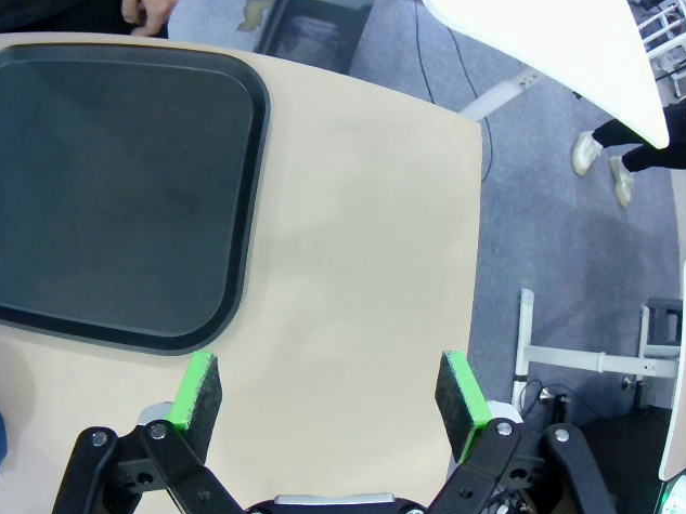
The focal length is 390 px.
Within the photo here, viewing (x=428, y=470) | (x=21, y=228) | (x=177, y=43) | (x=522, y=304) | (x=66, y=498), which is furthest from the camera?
(x=522, y=304)

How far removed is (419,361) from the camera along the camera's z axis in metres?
0.355

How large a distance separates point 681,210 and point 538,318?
1635 mm

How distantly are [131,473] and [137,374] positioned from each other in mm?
228

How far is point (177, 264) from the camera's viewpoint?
298mm

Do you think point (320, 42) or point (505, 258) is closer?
point (320, 42)

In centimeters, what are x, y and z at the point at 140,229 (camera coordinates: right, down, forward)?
(-16.7, -2.3, 29.2)

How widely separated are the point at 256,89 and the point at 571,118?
177.9cm

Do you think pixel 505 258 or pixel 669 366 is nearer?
pixel 669 366

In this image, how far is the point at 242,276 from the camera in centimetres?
30.3

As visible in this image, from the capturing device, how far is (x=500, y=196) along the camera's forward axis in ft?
4.465

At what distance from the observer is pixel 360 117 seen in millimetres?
363

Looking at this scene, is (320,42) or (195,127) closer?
(195,127)

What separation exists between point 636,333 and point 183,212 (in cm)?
209.8

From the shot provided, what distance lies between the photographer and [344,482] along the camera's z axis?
1.056ft

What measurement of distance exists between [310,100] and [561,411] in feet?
5.001

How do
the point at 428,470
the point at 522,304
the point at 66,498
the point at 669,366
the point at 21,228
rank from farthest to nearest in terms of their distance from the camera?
the point at 522,304
the point at 669,366
the point at 428,470
the point at 21,228
the point at 66,498

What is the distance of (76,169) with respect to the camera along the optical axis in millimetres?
278

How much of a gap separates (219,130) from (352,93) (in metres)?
0.135

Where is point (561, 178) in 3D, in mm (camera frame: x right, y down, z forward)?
(941, -346, 1479)

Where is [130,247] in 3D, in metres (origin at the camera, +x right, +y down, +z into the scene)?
(-0.174, -0.009, 0.288)

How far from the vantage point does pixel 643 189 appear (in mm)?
1705

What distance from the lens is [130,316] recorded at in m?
0.282
